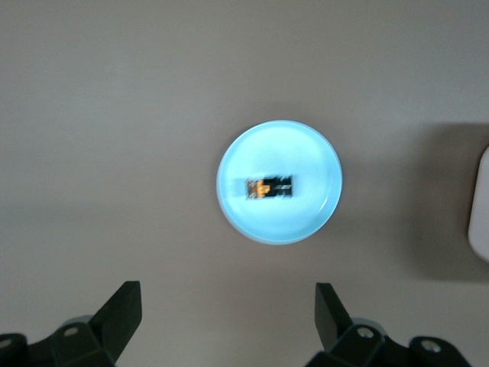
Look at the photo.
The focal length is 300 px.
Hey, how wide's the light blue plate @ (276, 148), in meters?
0.191 m

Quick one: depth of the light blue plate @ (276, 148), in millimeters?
447 mm

